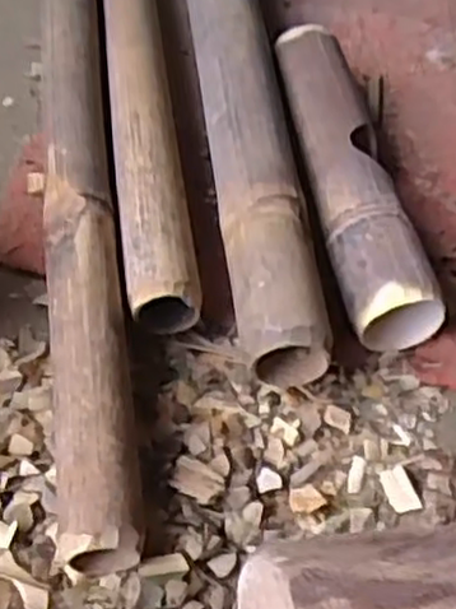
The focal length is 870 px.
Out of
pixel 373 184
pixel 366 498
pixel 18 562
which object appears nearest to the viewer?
pixel 18 562

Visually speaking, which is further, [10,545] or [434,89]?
[434,89]

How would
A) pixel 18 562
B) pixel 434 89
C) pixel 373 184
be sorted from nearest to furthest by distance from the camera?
1. pixel 18 562
2. pixel 373 184
3. pixel 434 89

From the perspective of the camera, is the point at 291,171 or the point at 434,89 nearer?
the point at 291,171

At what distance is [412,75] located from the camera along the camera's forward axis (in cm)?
74.3

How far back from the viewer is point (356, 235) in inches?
21.82

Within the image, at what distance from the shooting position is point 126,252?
53.3 cm

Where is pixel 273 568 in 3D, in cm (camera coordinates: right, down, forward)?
(1.6, 9.5, 31.5)

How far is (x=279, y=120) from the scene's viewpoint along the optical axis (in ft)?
1.983

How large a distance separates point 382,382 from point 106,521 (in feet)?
0.720

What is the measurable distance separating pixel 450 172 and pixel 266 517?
1.036ft

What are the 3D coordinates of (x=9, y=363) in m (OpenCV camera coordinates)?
(-0.133, 0.036, 0.522)

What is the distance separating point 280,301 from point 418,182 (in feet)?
0.692

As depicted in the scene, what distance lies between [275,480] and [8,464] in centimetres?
15.3

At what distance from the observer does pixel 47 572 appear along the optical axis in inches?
17.39

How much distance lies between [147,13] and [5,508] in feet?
1.398

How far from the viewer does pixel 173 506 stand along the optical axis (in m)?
0.474

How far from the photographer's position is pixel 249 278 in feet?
1.712

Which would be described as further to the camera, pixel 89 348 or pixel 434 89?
pixel 434 89

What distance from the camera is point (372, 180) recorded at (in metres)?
0.576

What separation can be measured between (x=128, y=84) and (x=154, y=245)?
6.19 inches

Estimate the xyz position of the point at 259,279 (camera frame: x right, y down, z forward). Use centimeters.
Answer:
(1.8, -1.4, 51.6)

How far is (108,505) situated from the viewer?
0.425 meters
